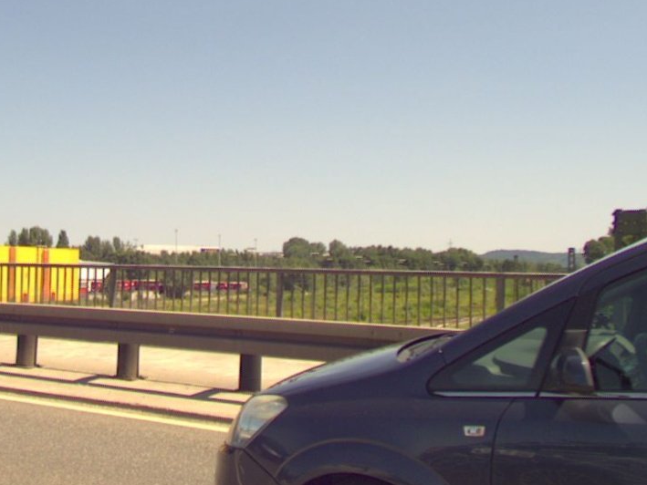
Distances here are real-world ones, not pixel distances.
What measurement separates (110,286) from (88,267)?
452 millimetres

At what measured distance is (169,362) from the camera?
10.0 meters

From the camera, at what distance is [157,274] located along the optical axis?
11.5 meters

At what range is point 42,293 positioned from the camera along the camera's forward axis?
482 inches

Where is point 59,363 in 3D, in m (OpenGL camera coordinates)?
(-2.83, -1.29, -9.58)

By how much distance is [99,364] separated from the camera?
9772mm

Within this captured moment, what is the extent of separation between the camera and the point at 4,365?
914cm

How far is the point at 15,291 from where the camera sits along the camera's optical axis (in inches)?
498

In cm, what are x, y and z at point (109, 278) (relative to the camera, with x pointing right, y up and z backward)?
(-280, -46, -1174)

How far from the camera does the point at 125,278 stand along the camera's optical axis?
39.0 feet

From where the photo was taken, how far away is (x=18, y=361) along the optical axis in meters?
8.94

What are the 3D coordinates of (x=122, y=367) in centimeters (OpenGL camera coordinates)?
(-207, -128, -931)

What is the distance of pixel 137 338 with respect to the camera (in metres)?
8.07
